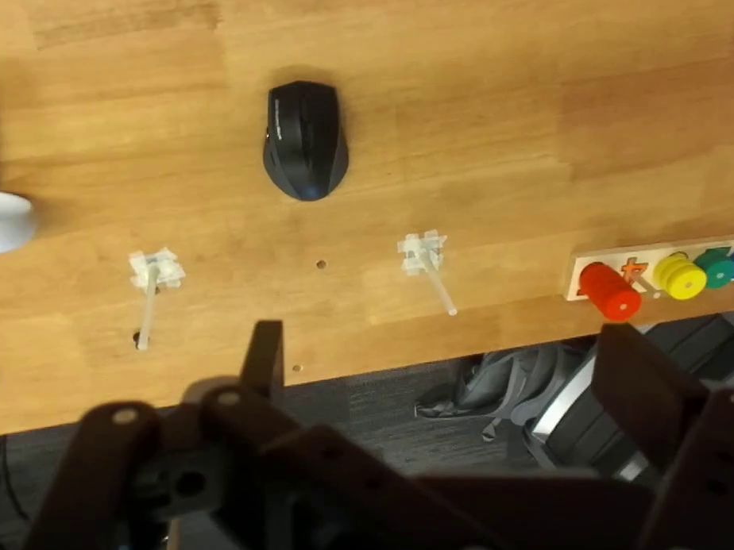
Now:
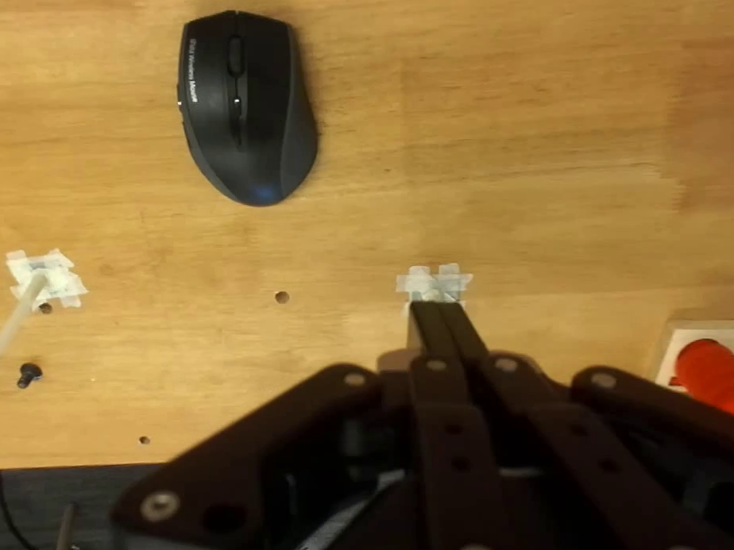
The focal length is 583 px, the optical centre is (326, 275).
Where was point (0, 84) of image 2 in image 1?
[134, 141]
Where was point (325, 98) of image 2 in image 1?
[349, 133]
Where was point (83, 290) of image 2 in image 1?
[182, 274]
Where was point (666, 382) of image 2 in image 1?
[574, 293]
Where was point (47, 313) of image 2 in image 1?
[156, 294]
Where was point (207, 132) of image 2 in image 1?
[288, 158]
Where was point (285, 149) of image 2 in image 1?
[332, 170]
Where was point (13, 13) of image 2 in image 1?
[146, 96]
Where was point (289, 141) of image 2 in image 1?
[334, 165]
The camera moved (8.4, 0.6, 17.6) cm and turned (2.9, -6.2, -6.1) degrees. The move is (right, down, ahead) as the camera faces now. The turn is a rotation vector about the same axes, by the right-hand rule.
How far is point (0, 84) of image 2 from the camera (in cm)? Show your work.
Match in image 1: (134, 141)
Lens distortion: small
Corrected for the turn = (134, 141) rotated by (-2.9, 6.2, 6.1) degrees = (216, 159)
Parallax in x = 216 − 0 = 216 px
Pixels from centre = 216 − 326 = -110 px
Depth = (focal length × move right − pixels from centre × move ahead) / parallax = (583 × 8.4 − (-110) × 17.6) / 216 = (4897.2 − (-1936)) / 216 = 6833.2 / 216 = 31.6 cm
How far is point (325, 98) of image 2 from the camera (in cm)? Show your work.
Match in image 1: (349, 133)
Lens distortion: small
Corrected for the turn = (349, 133) rotated by (-2.9, 6.2, 6.1) degrees = (425, 169)
Parallax in x = 425 − 325 = 100 px
Pixels from centre = 425 − 326 = 99 px
Depth = (focal length × move right − pixels from centre × move ahead) / parallax = (583 × 8.4 − 99 × 17.6) / 100 = (4897.2 − 1742.4) / 100 = 3154.8 / 100 = 31.5 cm
